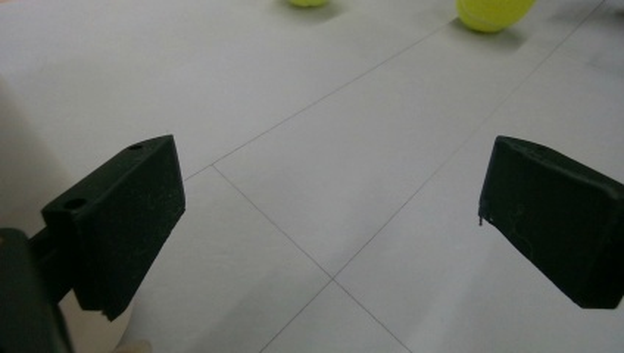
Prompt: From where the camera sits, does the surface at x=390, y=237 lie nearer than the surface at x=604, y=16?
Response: yes

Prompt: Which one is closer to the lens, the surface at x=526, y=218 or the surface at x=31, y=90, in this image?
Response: The surface at x=526, y=218 is nearer.

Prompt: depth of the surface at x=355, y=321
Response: I'd estimate 5 inches.

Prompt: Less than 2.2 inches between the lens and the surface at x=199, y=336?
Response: no

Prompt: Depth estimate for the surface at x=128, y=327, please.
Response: The depth is 5 inches.

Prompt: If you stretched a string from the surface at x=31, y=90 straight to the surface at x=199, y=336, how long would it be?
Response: 8 inches or so.

